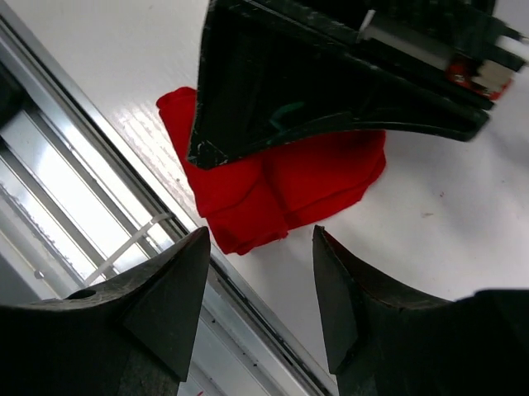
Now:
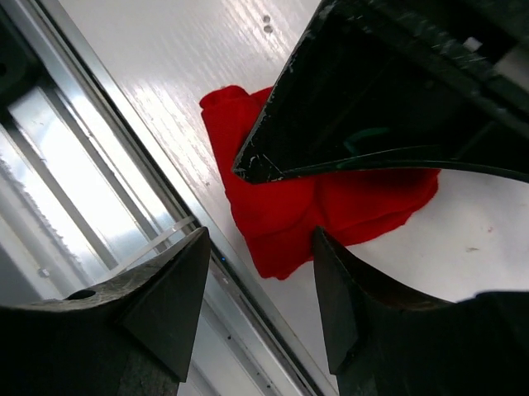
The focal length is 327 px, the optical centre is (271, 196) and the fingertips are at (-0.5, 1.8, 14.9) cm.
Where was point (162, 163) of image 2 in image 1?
[137, 166]
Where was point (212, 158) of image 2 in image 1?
[175, 155]
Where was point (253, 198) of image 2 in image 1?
[208, 182]
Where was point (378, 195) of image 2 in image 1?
[327, 173]
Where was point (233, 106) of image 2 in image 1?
[183, 103]
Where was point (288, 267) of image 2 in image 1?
[247, 243]
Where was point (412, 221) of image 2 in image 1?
[367, 196]
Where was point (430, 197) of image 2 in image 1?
[379, 172]
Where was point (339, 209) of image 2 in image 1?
[293, 189]
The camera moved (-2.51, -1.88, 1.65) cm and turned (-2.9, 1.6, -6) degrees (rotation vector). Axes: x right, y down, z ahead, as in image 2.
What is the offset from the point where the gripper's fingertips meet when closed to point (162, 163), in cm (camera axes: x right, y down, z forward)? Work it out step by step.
In image 1: (137, 166)
Lens distortion: small
With the camera's turn undone = (137, 166) rotated by (2.9, -1.6, 6) degrees = (130, 134)
Parallax in x = 130 - 162 = -32 px
Pixels from centre = 130 - 271 = -141 px
Depth = (focal length * move right - pixels from centre * move ahead) / parallax = (327 * (-2.51) - (-141) * 1.65) / (-32) = (-820.77 - (-232.65)) / (-32) = -588.12 / (-32) = 18.4 cm
Right of the camera = (x - centre x) * depth / focal length = (162 - 271) * 18.4 / 327 = -6.1 cm
Down from the camera = (y - centre y) * depth / focal length = (163 - 196) * 18.4 / 327 = -1.9 cm
Offset = (right, down, depth) - fingertips = (-6.1, -1.9, 18.4) - (-0.5, 1.8, 14.9) = (-5.6, -3.7, 3.5) cm
If I closed now, would that point be between the fingertips? no
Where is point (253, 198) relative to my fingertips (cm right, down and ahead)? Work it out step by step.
In image 1: (208, 182)
Lens distortion: small
With the camera's turn undone = (208, 182) rotated by (2.9, -1.6, 6) degrees = (201, 158)
Parallax in x = 201 - 253 = -52 px
Pixels from centre = 201 - 271 = -70 px
Depth = (focal length * move right - pixels from centre * move ahead) / parallax = (327 * (-2.51) - (-70) * 1.65) / (-52) = (-820.77 - (-115.5)) / (-52) = -705.27 / (-52) = 13.6 cm
Right of the camera = (x - centre x) * depth / focal length = (253 - 271) * 13.6 / 327 = -0.7 cm
Down from the camera = (y - centre y) * depth / focal length = (198 - 196) * 13.6 / 327 = 0.1 cm
Offset = (right, down, depth) - fingertips = (-0.7, 0.1, 13.6) - (-0.5, 1.8, 14.9) = (-0.2, -1.7, -1.3) cm
If I closed now, would that point be between the fingertips? no
